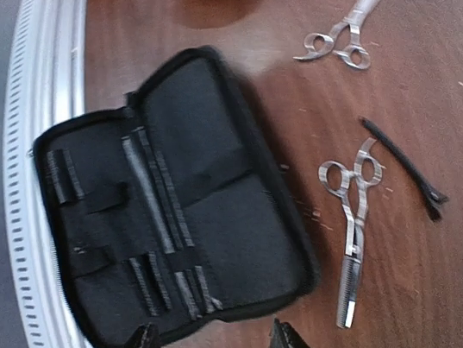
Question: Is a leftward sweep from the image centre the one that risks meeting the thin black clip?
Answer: no

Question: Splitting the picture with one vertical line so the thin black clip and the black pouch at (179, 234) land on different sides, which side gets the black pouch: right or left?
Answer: left

